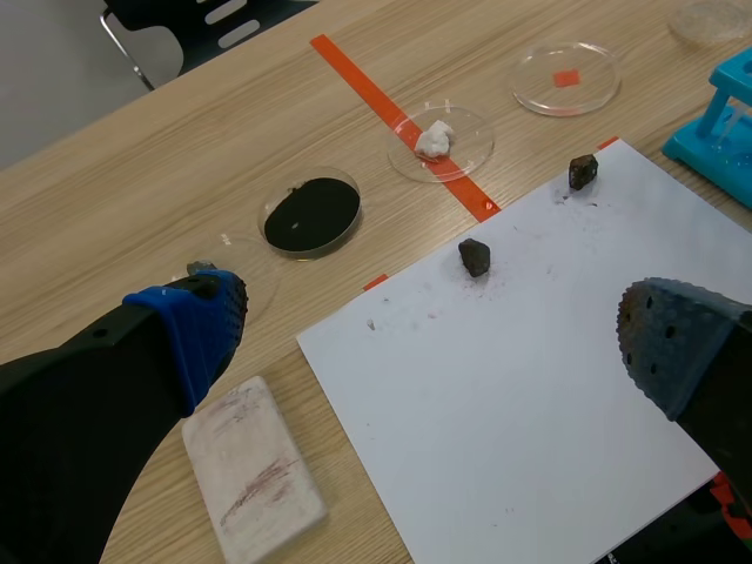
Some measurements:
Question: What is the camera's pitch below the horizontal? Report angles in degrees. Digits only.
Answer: 57

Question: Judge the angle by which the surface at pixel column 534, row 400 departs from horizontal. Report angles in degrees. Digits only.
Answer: 1

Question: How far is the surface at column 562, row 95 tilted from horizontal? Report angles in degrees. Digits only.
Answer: 0

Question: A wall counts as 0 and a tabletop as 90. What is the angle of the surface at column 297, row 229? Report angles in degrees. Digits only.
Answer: 87

